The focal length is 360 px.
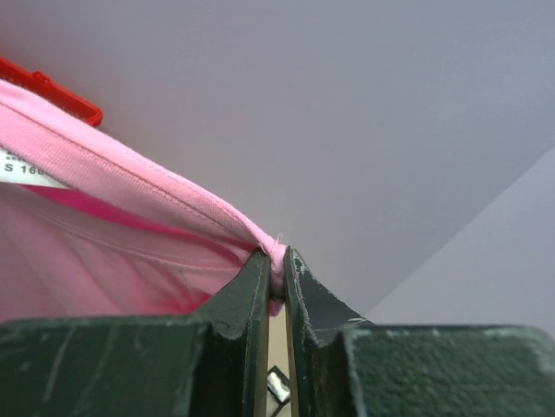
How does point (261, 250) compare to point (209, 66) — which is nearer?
point (261, 250)

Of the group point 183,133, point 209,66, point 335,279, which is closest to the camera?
point 209,66

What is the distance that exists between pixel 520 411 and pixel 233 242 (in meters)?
0.122

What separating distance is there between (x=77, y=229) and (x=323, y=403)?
7.56 inches

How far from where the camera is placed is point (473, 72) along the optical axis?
582mm

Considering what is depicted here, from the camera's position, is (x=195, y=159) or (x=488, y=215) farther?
(x=195, y=159)

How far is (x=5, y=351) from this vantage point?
32 millimetres

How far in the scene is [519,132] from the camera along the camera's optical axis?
1.992 feet

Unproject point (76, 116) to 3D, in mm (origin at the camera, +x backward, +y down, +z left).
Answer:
(-729, -184, 403)

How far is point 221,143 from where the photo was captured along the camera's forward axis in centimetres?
74.9

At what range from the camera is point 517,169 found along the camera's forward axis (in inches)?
25.22

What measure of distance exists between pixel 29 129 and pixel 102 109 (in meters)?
0.709

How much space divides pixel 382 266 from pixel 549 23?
0.518 meters

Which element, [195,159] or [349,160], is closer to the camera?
[349,160]

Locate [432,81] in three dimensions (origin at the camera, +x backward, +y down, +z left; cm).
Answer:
(-60.2, -21.2, -26.0)

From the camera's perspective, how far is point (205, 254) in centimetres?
16.3

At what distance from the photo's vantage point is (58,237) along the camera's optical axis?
0.203 m

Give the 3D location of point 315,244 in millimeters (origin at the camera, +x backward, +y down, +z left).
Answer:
(-823, 83, -87)

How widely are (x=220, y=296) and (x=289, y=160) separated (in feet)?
2.128

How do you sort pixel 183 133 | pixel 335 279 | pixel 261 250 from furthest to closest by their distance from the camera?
1. pixel 335 279
2. pixel 183 133
3. pixel 261 250

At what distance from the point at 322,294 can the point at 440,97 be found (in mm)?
619

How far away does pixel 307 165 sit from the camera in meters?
0.725

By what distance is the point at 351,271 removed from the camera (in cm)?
83.6
